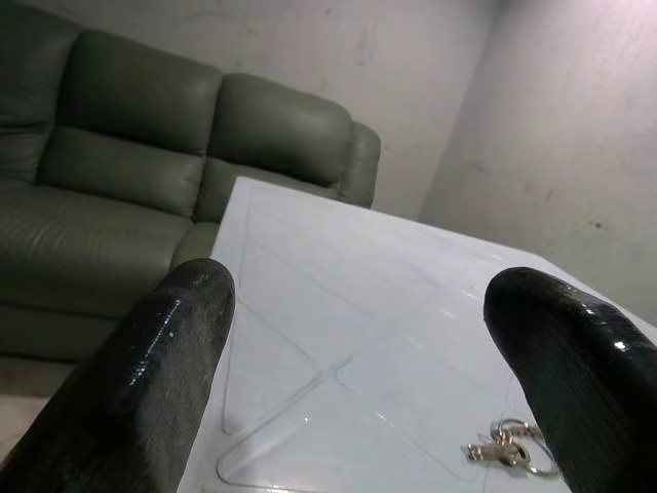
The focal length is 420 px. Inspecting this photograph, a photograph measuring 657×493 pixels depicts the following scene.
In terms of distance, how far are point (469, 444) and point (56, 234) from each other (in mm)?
1031

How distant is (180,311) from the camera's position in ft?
0.240

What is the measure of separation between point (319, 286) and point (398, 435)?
20.5cm

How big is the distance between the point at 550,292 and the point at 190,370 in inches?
2.76

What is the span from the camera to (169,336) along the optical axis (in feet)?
0.220

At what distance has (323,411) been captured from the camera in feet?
0.793

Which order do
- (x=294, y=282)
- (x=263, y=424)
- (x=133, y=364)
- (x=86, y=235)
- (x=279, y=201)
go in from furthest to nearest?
(x=86, y=235) > (x=279, y=201) > (x=294, y=282) > (x=263, y=424) > (x=133, y=364)

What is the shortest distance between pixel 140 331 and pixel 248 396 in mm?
181

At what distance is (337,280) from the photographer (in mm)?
456

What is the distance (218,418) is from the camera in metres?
0.211

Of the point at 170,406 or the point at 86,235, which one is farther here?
the point at 86,235

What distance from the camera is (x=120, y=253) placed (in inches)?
39.38

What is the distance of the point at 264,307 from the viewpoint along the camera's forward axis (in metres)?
0.343

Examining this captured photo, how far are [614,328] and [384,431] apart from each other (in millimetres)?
198

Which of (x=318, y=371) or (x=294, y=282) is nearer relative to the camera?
(x=318, y=371)

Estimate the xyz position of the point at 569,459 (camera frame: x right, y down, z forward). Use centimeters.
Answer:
(4.1, 3.8, 7.3)

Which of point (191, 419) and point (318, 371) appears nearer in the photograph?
point (191, 419)

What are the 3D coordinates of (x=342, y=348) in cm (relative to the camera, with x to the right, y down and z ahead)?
(0.7, 7.9, 31.8)

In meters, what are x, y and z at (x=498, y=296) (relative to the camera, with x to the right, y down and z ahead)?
(0.038, 0.012, 0.097)

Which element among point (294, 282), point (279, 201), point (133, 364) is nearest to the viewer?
point (133, 364)

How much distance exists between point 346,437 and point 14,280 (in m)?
1.006

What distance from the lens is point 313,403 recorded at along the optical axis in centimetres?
24.6

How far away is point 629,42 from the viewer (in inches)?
45.57
